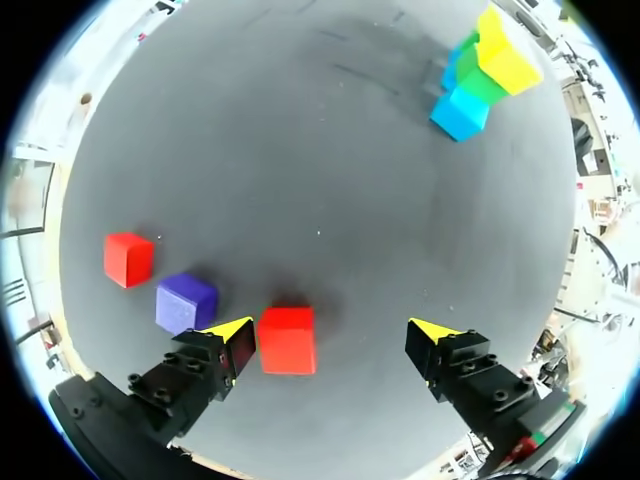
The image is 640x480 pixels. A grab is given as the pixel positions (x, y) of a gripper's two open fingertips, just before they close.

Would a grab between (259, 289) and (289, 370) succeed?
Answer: Yes

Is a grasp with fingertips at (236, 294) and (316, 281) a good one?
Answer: No

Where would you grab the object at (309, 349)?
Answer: [[250, 331], [330, 332]]

